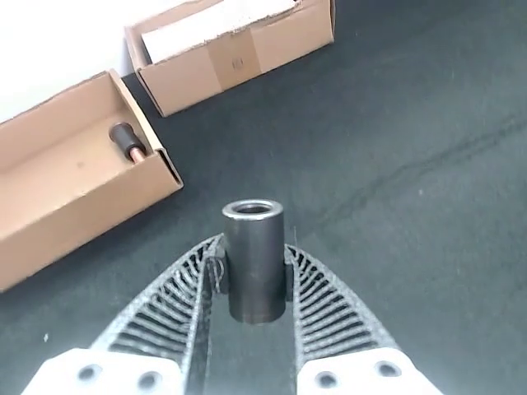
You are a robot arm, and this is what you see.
From the image, estimate how long the held sleeve really is. Give it in cm. -> 4.1
How far away from the viewer does the held sleeve sit in cm? -> 12.0
Edge to edge, how wide is the held sleeve in cm? -> 1.9
